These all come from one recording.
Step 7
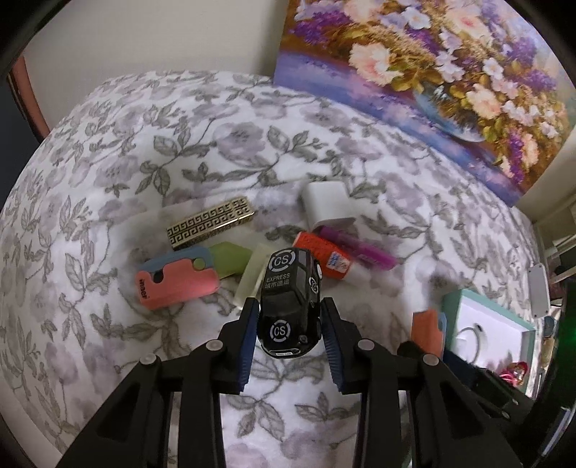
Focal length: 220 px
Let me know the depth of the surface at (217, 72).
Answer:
approx. 12.4 in
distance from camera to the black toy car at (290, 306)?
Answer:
approx. 4.0 in
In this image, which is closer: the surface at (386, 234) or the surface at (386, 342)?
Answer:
the surface at (386, 342)
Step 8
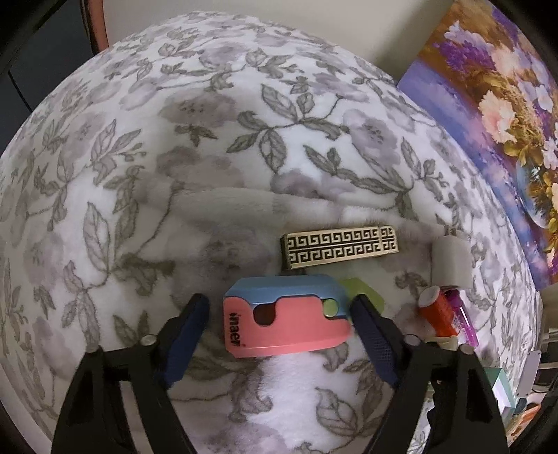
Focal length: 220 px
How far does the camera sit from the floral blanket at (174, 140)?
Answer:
approx. 5.6 in
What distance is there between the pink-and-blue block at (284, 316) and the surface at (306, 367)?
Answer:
approx. 1.8 in
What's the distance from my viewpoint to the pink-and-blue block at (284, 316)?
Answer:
approx. 4.1 in
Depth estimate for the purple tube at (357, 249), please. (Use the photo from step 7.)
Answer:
approx. 7.7 in
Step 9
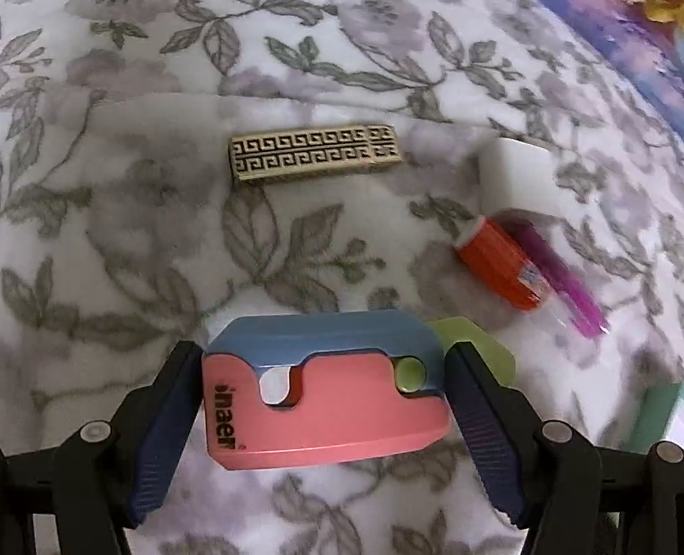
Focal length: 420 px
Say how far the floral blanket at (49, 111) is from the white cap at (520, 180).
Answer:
approx. 9.6 in
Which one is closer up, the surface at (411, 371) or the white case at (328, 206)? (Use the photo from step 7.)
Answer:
the surface at (411, 371)
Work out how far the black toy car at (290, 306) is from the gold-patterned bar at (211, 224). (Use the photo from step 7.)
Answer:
approx. 4.6 in
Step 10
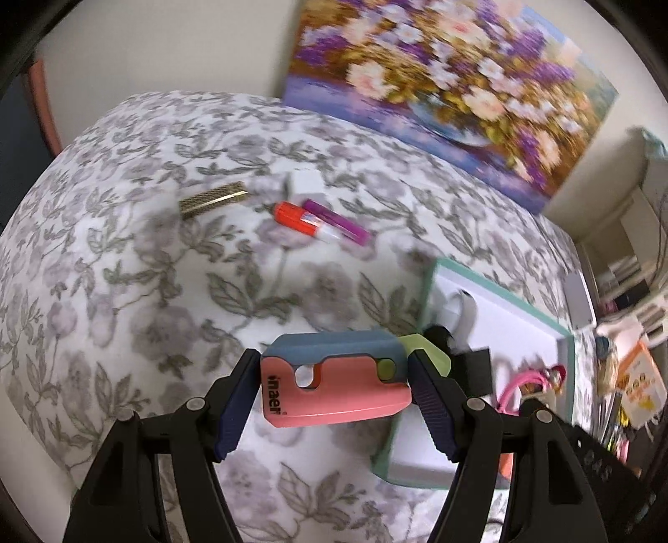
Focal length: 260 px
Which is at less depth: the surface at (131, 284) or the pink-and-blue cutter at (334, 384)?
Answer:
the pink-and-blue cutter at (334, 384)
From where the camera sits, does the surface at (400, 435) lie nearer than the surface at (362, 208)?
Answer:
yes
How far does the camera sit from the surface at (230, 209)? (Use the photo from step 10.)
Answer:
approx. 10.7 in
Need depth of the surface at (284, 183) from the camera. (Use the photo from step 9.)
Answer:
approx. 7.5 in
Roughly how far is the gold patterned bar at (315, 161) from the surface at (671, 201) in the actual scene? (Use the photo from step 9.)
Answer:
approx. 12.5 in
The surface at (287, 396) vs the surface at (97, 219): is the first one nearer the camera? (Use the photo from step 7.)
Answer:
yes
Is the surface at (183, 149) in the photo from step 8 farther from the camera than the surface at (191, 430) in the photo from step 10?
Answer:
yes
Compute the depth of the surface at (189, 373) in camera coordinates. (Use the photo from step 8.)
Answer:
approx. 4.0 in
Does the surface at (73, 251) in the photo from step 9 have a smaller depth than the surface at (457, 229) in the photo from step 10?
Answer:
yes
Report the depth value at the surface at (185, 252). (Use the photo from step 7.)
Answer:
approx. 6.7 in
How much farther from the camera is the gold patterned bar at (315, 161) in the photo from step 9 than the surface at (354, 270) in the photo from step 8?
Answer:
1.8 in
